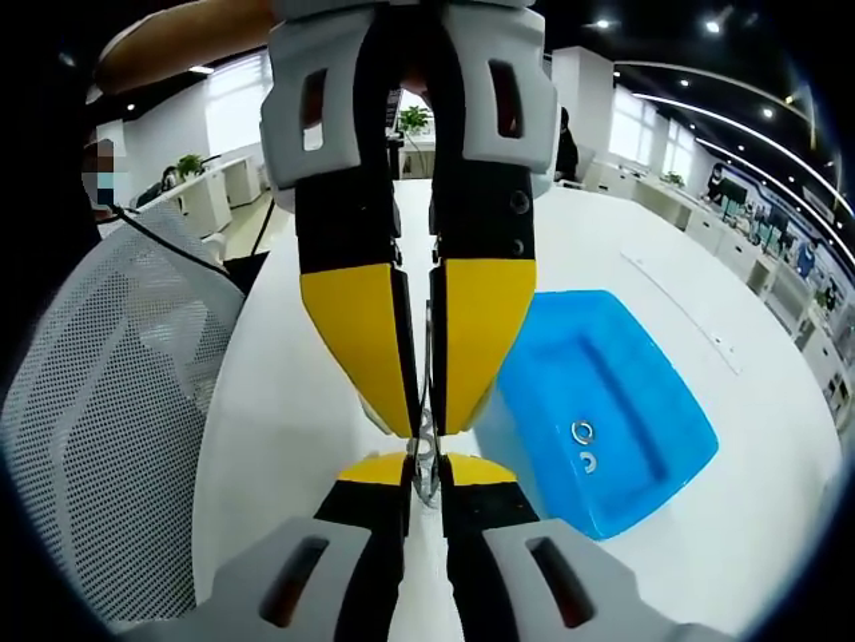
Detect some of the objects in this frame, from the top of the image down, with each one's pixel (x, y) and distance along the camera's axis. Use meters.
1. green potted plant: [414, 119]; 2.493 m
2. white cabinet: [242, 179]; 2.863 m
3. white cabinet: [609, 179]; 2.564 m
4. white cabinet: [207, 211]; 2.279 m
5. blue plastic tray: [609, 431]; 0.166 m

